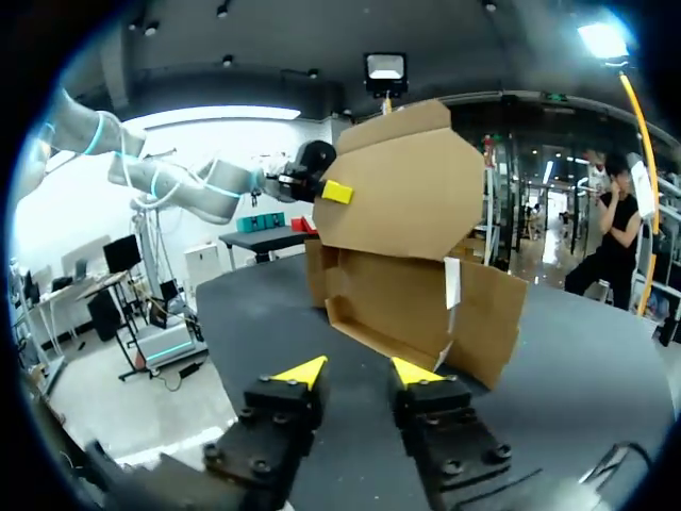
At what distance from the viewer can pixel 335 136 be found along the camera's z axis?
11.024 feet

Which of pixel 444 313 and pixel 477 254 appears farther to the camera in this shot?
pixel 477 254

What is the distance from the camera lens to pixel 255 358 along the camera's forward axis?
28.4 cm

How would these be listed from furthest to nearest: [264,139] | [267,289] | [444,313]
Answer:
[264,139]
[267,289]
[444,313]

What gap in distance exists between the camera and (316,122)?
10.659 feet

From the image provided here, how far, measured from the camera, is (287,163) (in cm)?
34.0

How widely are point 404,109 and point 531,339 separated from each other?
38.6 centimetres

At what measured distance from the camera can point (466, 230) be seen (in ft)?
0.55

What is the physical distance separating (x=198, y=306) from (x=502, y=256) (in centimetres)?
300.4

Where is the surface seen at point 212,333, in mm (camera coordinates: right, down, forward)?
(-264, 110, 337)

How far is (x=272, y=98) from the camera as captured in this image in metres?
2.48

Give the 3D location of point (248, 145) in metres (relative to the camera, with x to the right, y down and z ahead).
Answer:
(-1.573, -1.872, 2.585)

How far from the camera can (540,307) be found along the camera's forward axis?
0.36m

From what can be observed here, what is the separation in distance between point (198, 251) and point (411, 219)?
2.80m

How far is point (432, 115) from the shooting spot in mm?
183

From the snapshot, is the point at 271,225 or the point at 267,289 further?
the point at 271,225

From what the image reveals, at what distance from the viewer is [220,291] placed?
1.752 ft

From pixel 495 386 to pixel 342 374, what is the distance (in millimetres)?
192

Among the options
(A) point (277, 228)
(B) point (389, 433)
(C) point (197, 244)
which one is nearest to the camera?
(B) point (389, 433)

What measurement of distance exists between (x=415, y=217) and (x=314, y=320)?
26.1 centimetres

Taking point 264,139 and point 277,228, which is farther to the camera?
point 264,139

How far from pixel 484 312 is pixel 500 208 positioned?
294.5 cm

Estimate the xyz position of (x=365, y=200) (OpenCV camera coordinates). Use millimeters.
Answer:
(12, -89, 264)
